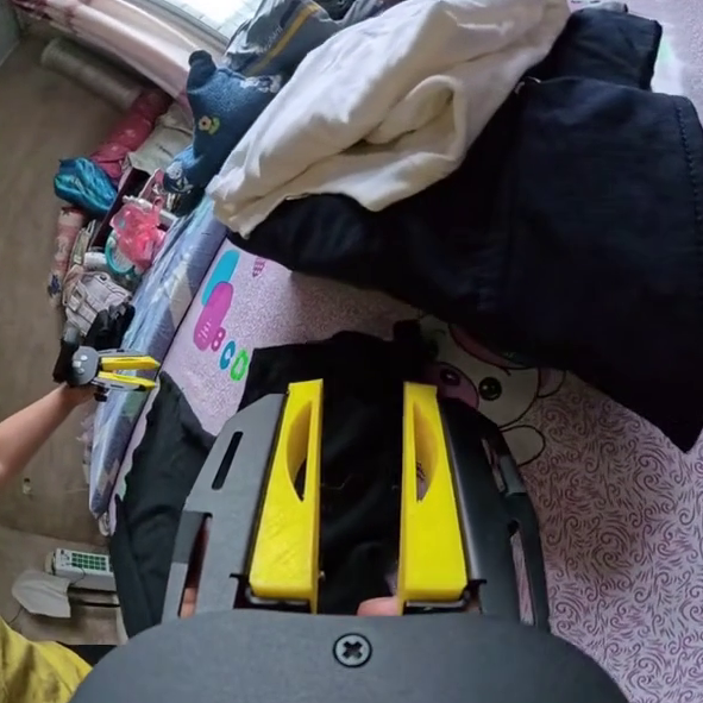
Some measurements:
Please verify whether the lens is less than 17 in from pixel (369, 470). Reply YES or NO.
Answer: YES
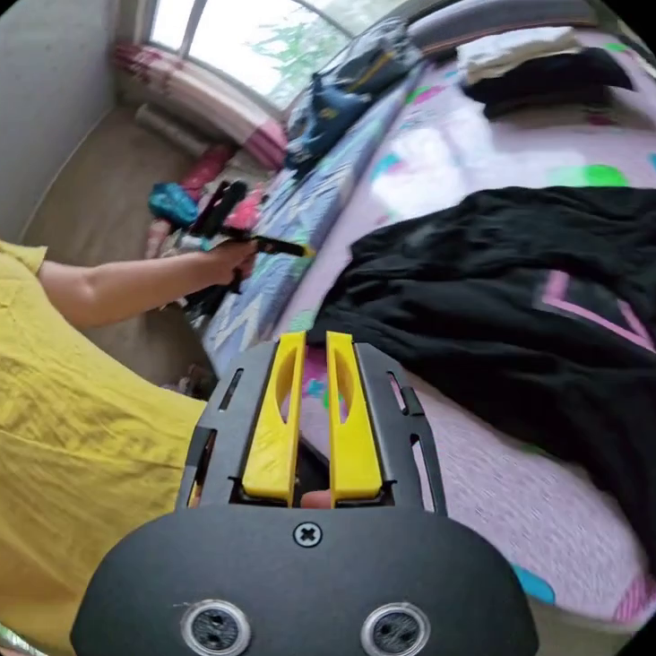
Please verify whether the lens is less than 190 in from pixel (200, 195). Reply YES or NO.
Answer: YES
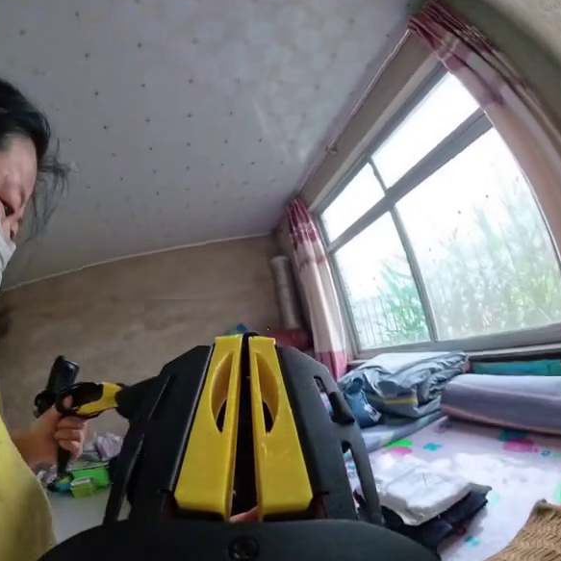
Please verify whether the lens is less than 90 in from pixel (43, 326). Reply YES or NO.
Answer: NO
